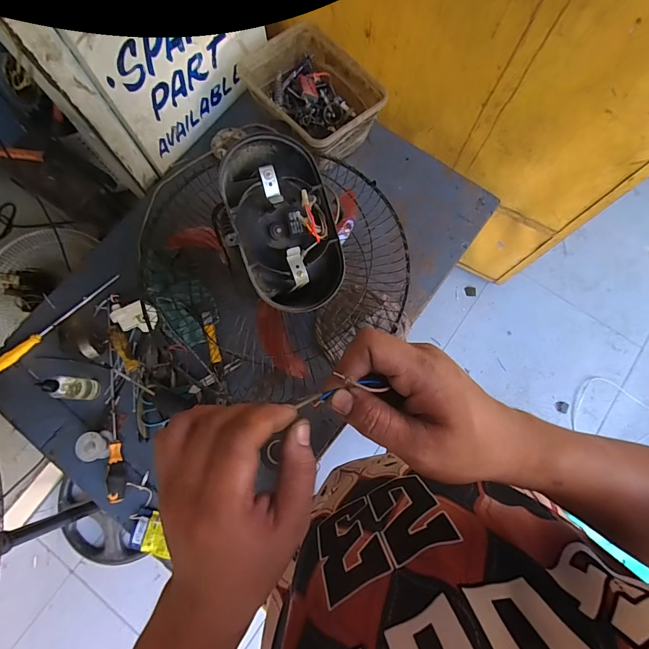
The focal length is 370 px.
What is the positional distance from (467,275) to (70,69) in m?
1.33

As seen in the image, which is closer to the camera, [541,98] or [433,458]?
[433,458]

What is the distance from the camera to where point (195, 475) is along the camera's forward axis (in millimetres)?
202

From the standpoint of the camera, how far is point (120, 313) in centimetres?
74.4

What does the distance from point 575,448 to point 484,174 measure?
916 millimetres

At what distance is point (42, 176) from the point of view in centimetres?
89.1

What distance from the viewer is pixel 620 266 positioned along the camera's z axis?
1508 millimetres

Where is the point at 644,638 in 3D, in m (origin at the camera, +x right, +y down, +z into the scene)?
(0.137, 0.135, 0.160)

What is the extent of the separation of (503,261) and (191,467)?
1316 mm

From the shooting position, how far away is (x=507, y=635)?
196mm

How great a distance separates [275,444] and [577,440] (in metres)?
0.56

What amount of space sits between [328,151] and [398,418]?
67.9cm

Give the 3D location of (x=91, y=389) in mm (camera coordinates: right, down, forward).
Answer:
(-458, 127, 730)

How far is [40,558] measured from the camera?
4.107 ft

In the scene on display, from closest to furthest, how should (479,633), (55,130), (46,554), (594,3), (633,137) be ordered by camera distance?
1. (479,633)
2. (594,3)
3. (633,137)
4. (55,130)
5. (46,554)

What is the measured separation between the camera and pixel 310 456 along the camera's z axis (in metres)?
0.23

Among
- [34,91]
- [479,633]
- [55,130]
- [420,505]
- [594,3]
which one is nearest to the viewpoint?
[479,633]

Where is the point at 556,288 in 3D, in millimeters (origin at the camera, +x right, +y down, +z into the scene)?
(917, -141, 1469)

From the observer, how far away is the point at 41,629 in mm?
1273

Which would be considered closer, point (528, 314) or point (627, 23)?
point (627, 23)

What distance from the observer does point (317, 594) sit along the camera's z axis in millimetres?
267

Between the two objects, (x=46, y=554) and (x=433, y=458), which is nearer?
(x=433, y=458)

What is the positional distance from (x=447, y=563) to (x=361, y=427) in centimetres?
10.9
